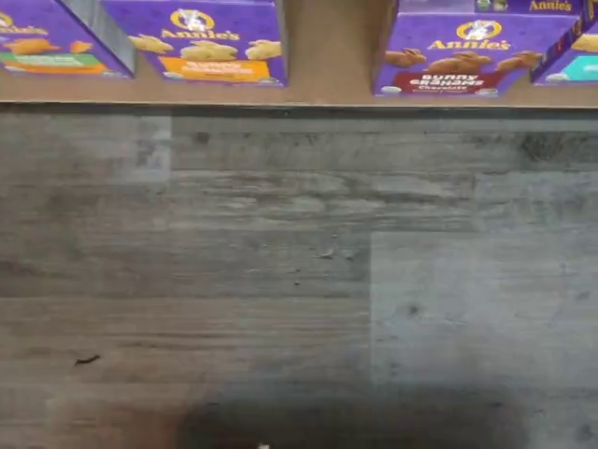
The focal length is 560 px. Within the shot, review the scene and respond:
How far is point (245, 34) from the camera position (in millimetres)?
486

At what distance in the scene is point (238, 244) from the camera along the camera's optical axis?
0.690 metres

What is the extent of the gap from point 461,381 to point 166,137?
0.464 m

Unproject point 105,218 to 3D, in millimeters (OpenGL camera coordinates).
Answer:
(-248, 20, -694)

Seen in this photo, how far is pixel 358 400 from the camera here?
67.6cm

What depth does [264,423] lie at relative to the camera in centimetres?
67.6

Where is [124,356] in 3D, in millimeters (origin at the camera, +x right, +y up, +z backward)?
(-220, -147, -683)

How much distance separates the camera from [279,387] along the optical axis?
0.678 m

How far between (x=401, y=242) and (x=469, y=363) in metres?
0.165

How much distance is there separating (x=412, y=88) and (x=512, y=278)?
0.863ft

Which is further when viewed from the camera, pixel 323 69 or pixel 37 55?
pixel 323 69

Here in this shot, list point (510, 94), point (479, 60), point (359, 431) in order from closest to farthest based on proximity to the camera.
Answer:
point (479, 60), point (510, 94), point (359, 431)

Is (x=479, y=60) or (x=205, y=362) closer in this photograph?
(x=479, y=60)

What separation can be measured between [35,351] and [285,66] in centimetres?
44.9

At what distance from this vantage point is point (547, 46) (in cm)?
48.0

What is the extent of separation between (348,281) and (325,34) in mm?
287

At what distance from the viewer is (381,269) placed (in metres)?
0.685

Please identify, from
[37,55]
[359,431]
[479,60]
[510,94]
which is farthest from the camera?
[359,431]

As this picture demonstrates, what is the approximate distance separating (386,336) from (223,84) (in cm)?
34.9

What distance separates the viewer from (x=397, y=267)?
0.685 m

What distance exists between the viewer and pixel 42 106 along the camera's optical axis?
70.1 centimetres

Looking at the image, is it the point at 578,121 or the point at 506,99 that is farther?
the point at 578,121

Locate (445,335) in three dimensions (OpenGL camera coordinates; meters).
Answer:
(0.166, -0.121, -0.679)
